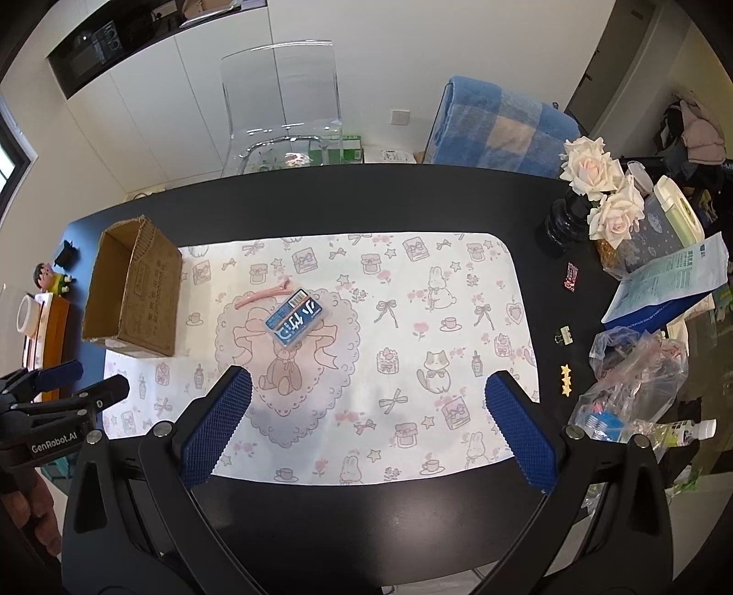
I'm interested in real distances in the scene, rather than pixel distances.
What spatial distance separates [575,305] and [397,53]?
1.098 meters

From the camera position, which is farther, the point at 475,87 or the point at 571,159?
the point at 475,87

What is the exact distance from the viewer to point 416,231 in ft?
1.566

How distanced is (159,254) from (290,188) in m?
0.273

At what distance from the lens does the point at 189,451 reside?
0.201 ft

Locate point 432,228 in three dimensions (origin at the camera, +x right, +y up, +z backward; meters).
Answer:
(0.115, 0.109, -0.482)

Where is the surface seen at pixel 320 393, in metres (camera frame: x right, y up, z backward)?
(-0.065, -0.144, -0.371)

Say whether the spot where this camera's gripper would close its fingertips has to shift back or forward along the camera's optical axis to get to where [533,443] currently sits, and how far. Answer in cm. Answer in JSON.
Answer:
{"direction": "back", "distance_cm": 5.9}

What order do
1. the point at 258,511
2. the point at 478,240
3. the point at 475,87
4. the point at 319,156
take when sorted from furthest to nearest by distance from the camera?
the point at 319,156, the point at 475,87, the point at 478,240, the point at 258,511

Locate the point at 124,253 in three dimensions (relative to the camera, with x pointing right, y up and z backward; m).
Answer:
(-0.435, 0.067, -0.366)

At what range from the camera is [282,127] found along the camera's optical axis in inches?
38.03

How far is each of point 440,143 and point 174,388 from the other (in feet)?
2.710

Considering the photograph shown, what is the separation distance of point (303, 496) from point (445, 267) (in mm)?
416

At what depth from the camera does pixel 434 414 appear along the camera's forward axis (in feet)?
1.196

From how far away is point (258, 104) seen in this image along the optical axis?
102.2cm

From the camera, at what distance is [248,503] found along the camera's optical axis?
0.299 metres

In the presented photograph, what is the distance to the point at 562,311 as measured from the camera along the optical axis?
1.417 feet

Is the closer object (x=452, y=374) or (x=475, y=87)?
(x=452, y=374)

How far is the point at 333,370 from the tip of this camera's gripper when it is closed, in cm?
27.1

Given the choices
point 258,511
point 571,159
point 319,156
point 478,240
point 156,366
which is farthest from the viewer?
point 319,156

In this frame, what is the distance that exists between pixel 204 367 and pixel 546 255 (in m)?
0.643

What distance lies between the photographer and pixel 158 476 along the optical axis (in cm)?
4.6

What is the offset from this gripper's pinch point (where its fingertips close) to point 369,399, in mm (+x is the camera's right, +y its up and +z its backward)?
(2, -114, -242)

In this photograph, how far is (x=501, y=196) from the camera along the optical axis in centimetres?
52.6

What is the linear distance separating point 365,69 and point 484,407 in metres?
1.232

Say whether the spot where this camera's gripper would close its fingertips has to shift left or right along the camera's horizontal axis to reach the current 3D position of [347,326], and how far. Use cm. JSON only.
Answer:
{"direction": "left", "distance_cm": 3.0}

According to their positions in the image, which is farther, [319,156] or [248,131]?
[319,156]
